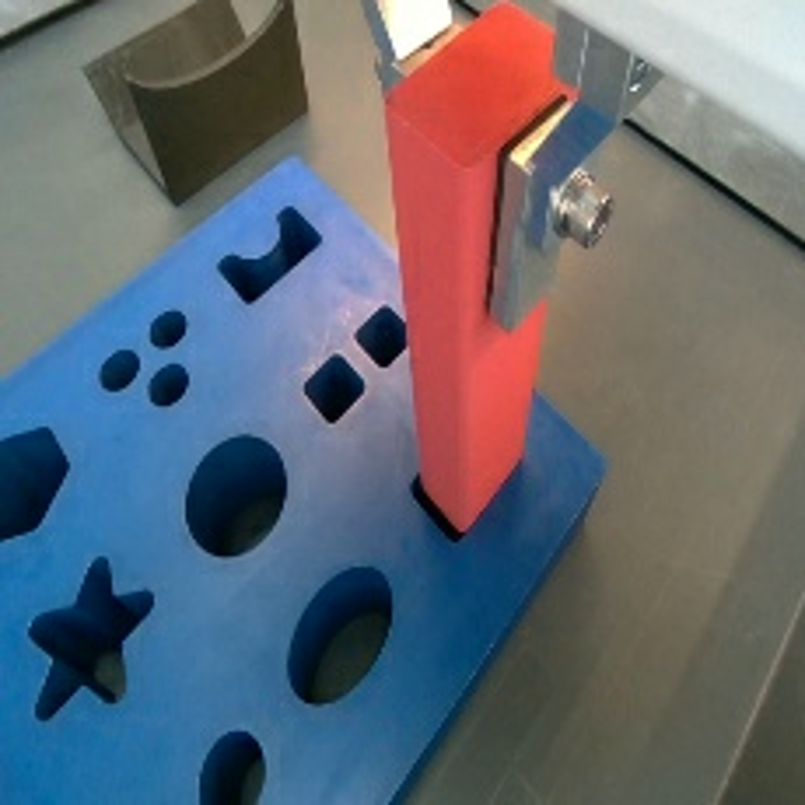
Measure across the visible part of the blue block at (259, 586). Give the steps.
True size ≈ 22.6 cm
Edges: (31, 365), (428, 751)
Apparent size = √((428 − 31)² + (751 − 365)²) = 554 px
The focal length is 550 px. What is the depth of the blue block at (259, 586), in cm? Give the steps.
Distance from the camera = focal length × true size ÷ apparent size = 550 × 22.6 ÷ 554 = 22.4 cm
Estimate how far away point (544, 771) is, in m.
0.23
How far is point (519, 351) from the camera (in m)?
0.18
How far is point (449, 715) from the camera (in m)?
0.21
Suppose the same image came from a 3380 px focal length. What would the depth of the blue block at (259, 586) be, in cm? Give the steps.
Distance from the camera = focal length × true size ÷ apparent size = 3380 × 22.6 ÷ 554 = 137.9 cm
